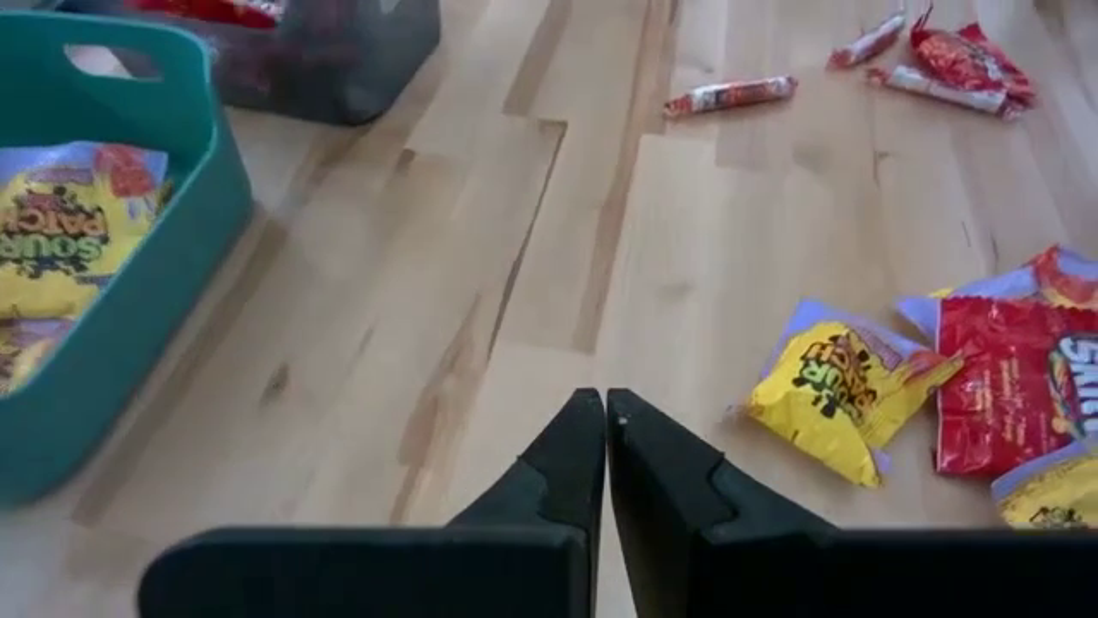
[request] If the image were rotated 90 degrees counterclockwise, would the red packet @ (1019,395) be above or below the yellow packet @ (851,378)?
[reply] Above.
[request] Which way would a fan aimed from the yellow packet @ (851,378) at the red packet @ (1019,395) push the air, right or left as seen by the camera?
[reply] Right.
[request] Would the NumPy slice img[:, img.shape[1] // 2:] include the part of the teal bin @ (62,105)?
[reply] No.
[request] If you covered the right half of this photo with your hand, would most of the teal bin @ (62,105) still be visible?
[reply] Yes.
